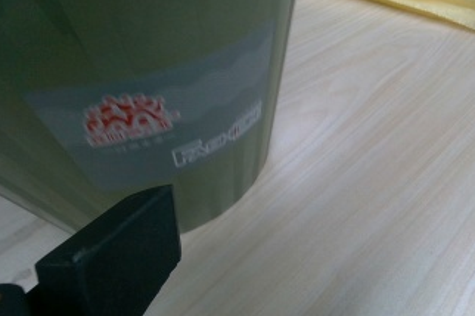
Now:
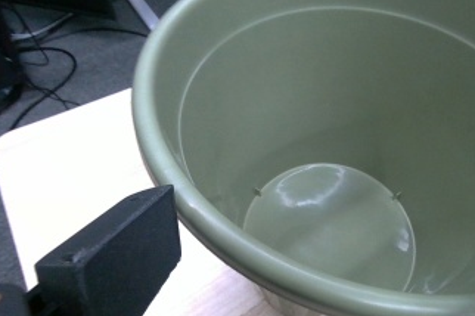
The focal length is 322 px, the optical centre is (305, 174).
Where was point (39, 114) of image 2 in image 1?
out of view
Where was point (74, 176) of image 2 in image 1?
out of view
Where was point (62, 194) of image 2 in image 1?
out of view
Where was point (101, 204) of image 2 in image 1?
out of view
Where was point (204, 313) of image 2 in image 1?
out of view
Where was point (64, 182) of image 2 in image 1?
out of view
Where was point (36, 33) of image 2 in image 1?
out of view
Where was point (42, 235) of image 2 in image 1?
out of view
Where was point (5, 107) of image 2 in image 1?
out of view
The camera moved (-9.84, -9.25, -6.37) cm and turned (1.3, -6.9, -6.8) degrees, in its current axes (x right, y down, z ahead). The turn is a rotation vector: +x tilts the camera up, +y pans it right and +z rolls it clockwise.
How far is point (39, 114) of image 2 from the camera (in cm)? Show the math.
Match in image 1: out of view, so can't triangulate
Depth ≈ 125.9 cm
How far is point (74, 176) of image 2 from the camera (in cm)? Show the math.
Match in image 1: out of view, so can't triangulate
Depth ≈ 32.7 cm
